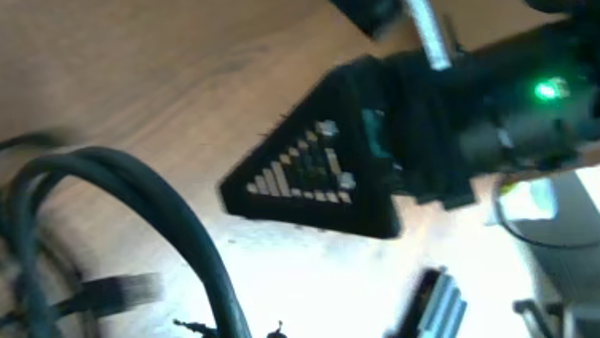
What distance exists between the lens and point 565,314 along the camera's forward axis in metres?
2.570

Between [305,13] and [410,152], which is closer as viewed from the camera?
[410,152]

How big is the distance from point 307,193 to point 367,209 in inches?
1.05

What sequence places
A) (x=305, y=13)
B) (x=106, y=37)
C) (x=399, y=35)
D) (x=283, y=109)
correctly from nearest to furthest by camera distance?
(x=106, y=37) → (x=283, y=109) → (x=305, y=13) → (x=399, y=35)

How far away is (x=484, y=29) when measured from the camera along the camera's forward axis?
81.5cm

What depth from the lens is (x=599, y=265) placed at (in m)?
2.469

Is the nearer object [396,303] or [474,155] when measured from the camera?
[474,155]

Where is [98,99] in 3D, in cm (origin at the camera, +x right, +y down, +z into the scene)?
(-15.4, -5.3, 38.3)

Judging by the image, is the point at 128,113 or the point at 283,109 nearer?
the point at 128,113

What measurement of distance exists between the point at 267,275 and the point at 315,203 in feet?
0.835

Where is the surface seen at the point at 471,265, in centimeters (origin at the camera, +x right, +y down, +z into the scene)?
(22.3, 12.7, 69.7)

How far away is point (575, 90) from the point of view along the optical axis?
0.693ft

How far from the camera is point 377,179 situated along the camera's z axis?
0.192m

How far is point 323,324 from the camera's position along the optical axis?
1.565 feet

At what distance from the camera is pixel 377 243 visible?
22.51 inches

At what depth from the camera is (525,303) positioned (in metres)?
2.495

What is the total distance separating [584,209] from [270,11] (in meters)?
2.365

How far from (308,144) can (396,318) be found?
0.398 meters

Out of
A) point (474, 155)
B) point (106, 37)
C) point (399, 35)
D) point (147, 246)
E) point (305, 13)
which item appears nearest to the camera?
point (474, 155)

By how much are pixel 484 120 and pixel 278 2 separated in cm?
40.5

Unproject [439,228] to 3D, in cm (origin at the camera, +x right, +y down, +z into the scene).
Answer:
(17.4, 7.6, 66.8)

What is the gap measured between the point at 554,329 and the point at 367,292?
242.3 centimetres

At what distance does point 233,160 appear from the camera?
46.0cm
